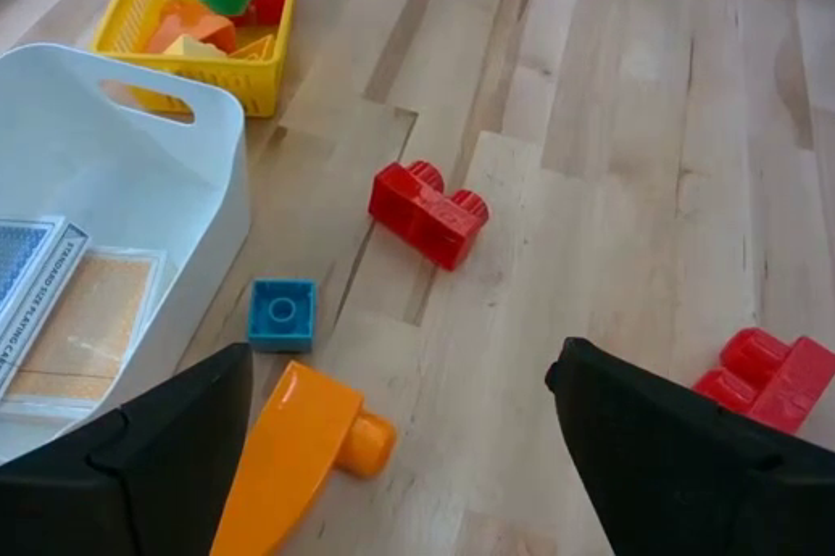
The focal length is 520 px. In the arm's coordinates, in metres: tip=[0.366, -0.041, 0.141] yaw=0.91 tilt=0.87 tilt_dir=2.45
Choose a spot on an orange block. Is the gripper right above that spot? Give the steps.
Orange block: pixel (184, 16)
Spot straight below the gripper: (370, 468)
Error right in the image ≈ -0.126 m
Error up in the image ≈ 0.294 m
Image right, in the arm's axes = (cos(yaw), sin(yaw)) = (cos(0.91), sin(0.91)) = (0.614, 0.790)
Image up, in the arm's axes = (-sin(yaw), cos(yaw)) = (-0.790, 0.614)
Move = error right * image right + error up * image up = -0.126 * (0.614, 0.790) + 0.294 * (-0.790, 0.614) = (-0.310, 0.081) m
Goal = tip + move = (0.366, -0.041) + (-0.310, 0.081) = (0.056, 0.040) m
Length of the move = sqrt((-0.310)^2 + 0.081^2) = 0.320 m
Lined up (within 0.02 m)? 0.320 >= 0.02, so no
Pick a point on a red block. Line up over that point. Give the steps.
Red block: pixel (436, 219)
Spot straight below the gripper: (370, 468)
Error right in the image ≈ 0.037 m
Error up in the image ≈ 0.125 m
Image right, in the arm's axes = (cos(yaw), sin(yaw)) = (cos(0.91), sin(0.91)) = (0.614, 0.790)
Image up, in the arm's axes = (-sin(yaw), cos(yaw)) = (-0.790, 0.614)
Move = error right * image right + error up * image up = 0.037 * (0.614, 0.790) + 0.125 * (-0.790, 0.614) = (-0.076, 0.106) m
Goal = tip + move = (0.366, -0.041) + (-0.076, 0.106) = (0.290, 0.065) m
Length of the move = sqrt((-0.076)^2 + 0.106^2) = 0.130 m
Lined up to begin with (within 0.02 m)? 0.130 >= 0.02, so no
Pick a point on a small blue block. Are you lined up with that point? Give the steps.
Small blue block: pixel (281, 313)
Spot straight below the gripper: (370, 468)
Error right in the image ≈ -0.044 m
Error up in the image ≈ 0.076 m
Image right, in the arm's axes = (cos(yaw), sin(yaw)) = (cos(0.91), sin(0.91)) = (0.614, 0.790)
Image up, in the arm's axes = (-sin(yaw), cos(yaw)) = (-0.790, 0.614)
Move = error right * image right + error up * image up = -0.044 * (0.614, 0.790) + 0.076 * (-0.790, 0.614) = (-0.087, 0.012) m
Goal = tip + move = (0.366, -0.041) + (-0.087, 0.012) = (0.279, -0.029) m
Length of the move = sqrt((-0.087)^2 + 0.012^2) = 0.088 m
Lined up (within 0.02 m)? 0.088 >= 0.02, so no
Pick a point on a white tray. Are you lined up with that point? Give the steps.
White tray: pixel (31, 150)
Spot straight below the gripper: (370, 468)
Error right in the image ≈ -0.191 m
Error up in the image ≈ 0.168 m
Image right, in the arm's axes = (cos(yaw), sin(yaw)) = (cos(0.91), sin(0.91)) = (0.614, 0.790)
Image up, in the arm's axes = (-sin(yaw), cos(yaw)) = (-0.790, 0.614)
Move = error right * image right + error up * image up = -0.191 * (0.614, 0.790) + 0.168 * (-0.790, 0.614) = (-0.250, -0.048) m
Goal = tip + move = (0.366, -0.041) + (-0.250, -0.048) = (0.116, -0.089) m
Length of the move = sqrt((-0.250)^2 + (-0.048)^2) = 0.255 m
Lined up (within 0.02 m)? 0.255 >= 0.02, so no
